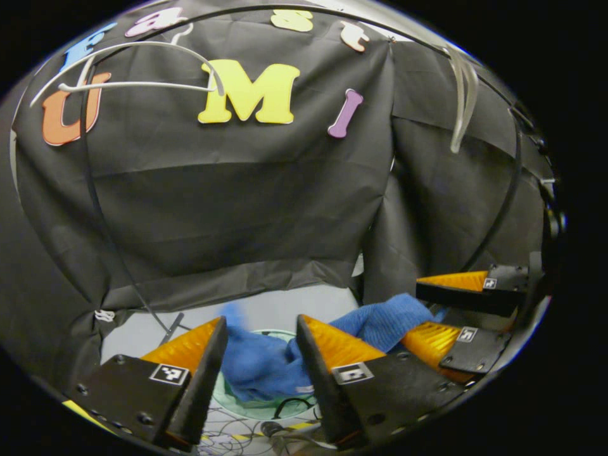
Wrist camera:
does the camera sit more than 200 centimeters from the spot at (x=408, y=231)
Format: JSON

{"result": false}

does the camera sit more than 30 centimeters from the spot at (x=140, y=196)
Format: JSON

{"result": true}

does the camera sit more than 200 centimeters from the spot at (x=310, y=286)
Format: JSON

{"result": false}

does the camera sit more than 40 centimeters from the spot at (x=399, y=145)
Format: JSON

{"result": true}

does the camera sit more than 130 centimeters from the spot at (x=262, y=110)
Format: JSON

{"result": false}

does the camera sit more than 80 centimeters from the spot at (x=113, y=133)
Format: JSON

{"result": false}

